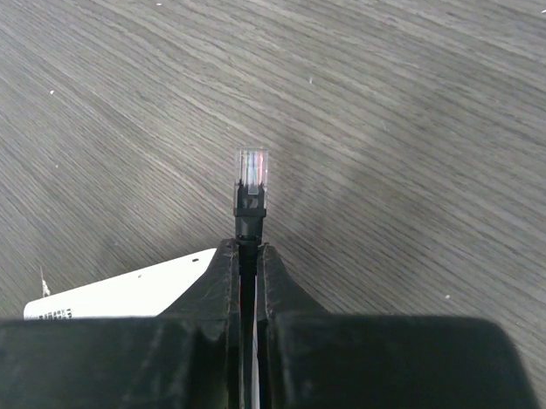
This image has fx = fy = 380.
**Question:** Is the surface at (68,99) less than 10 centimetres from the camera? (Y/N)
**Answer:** N.

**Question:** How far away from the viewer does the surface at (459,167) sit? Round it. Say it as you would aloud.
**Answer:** Thirteen centimetres.

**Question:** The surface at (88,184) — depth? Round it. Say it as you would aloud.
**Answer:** Twenty-two centimetres.

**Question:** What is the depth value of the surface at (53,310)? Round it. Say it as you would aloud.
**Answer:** Sixteen centimetres.

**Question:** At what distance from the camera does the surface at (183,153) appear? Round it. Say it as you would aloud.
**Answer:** Eighteen centimetres.

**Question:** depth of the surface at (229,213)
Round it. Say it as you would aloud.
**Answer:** Seventeen centimetres.

